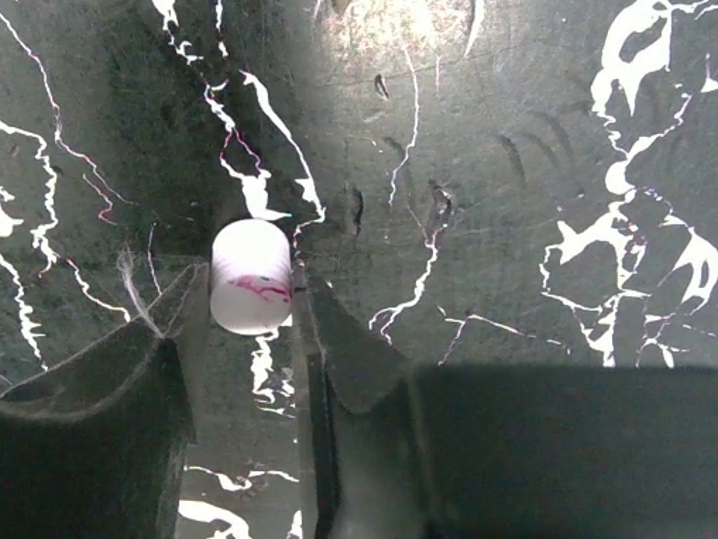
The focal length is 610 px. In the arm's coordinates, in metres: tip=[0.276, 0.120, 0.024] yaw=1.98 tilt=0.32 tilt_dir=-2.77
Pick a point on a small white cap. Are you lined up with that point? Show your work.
Small white cap: pixel (248, 256)
Going straight down, the gripper lands at: (249, 278)
Error right in the image ≈ 0.001 m
Error up in the image ≈ 0.006 m
Image right, in the arm's axes = (cos(yaw), sin(yaw)) = (cos(1.98), sin(1.98)) = (-0.398, 0.917)
Image up, in the arm's axes = (-sin(yaw), cos(yaw)) = (-0.917, -0.398)
Move = error right × image right + error up × image up = 0.001 × (-0.398, 0.917) + 0.006 × (-0.917, -0.398) = (-0.006, -0.001) m
Goal = tip + move = (0.276, 0.120) + (-0.006, -0.001) = (0.270, 0.119) m
Length of the move = √((-0.006)² + (-0.001)²) = 0.006 m
Lined up (within 0.02 m)? 0.006 < 0.02, so yes
